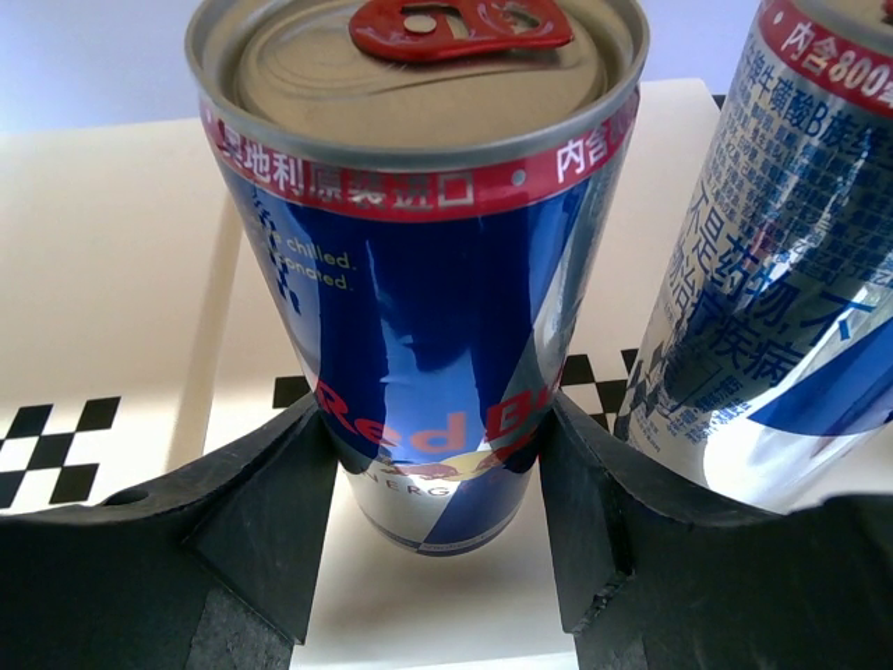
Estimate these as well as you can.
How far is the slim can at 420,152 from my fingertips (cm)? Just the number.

10

